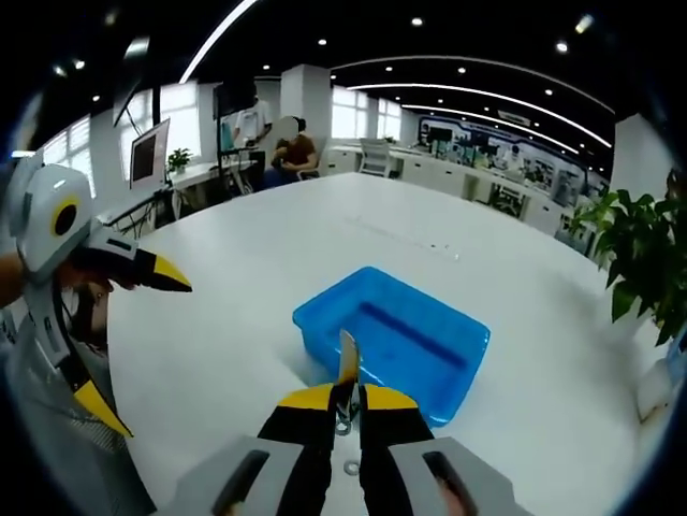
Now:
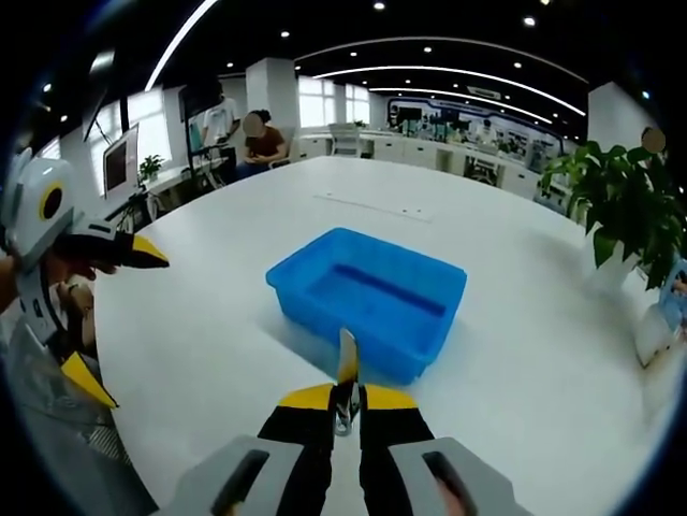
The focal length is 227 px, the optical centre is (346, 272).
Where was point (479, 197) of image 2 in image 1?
[505, 234]
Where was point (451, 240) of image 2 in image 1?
[476, 283]
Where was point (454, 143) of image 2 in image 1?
[481, 168]
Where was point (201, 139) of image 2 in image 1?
[231, 139]
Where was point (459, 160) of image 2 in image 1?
[486, 186]
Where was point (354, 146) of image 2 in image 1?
[383, 163]
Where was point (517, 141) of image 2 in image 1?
[544, 170]
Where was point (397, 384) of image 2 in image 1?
hidden
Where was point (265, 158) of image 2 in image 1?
[294, 166]
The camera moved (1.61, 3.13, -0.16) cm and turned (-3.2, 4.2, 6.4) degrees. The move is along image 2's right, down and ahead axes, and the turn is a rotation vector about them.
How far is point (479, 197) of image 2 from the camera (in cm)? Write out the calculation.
In image 1: (505, 234)
Lens distortion: too large to triangulate
Depth by eye ≈ 58.5 cm
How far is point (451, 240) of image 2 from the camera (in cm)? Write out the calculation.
In image 1: (476, 283)
Lens distortion: too large to triangulate
Depth by eye ≈ 36.9 cm
